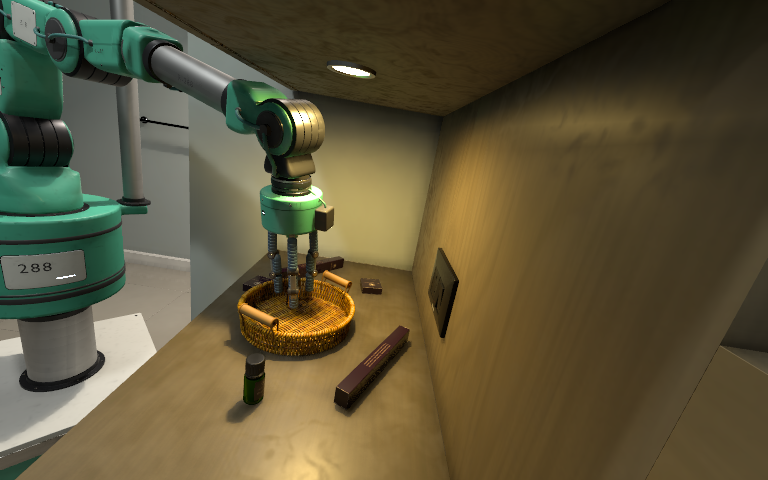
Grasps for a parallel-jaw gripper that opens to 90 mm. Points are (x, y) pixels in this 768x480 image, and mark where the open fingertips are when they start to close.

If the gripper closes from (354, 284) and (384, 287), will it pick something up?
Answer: Yes

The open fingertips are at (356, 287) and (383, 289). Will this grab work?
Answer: Yes

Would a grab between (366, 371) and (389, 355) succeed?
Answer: No

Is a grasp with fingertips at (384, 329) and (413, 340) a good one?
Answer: No

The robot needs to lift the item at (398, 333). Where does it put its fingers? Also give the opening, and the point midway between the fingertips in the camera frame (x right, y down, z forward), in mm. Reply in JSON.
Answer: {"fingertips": [[363, 356], [393, 371]], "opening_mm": 55, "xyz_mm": [-9, 195, 499]}

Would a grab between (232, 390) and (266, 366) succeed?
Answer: Yes

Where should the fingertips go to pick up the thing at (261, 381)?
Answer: [[234, 382], [273, 378]]

